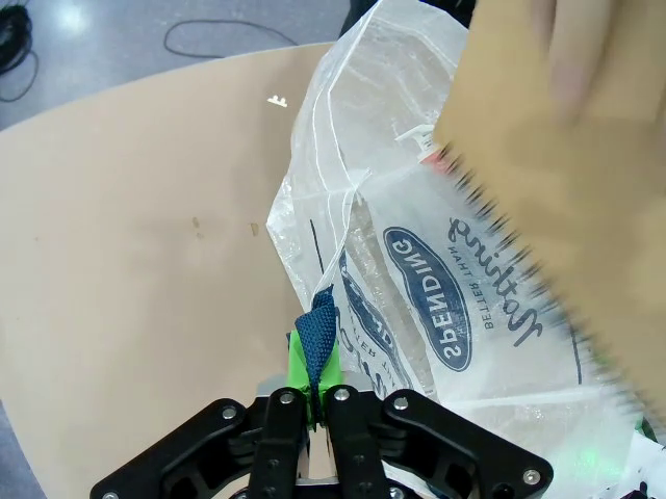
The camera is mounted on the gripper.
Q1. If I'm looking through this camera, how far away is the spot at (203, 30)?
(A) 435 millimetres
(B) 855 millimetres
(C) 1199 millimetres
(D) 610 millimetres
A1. (C) 1199 millimetres

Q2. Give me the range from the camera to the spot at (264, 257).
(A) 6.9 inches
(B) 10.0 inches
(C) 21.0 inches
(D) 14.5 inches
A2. (D) 14.5 inches

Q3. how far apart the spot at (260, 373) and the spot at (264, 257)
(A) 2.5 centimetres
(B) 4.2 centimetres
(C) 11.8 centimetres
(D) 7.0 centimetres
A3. (C) 11.8 centimetres

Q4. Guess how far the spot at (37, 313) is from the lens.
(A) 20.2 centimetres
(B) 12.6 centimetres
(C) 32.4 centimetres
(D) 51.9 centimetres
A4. (C) 32.4 centimetres

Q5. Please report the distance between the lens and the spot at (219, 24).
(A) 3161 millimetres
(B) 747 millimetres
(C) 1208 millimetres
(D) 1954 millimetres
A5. (C) 1208 millimetres

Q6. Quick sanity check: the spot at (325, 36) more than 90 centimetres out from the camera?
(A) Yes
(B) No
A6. (A) Yes

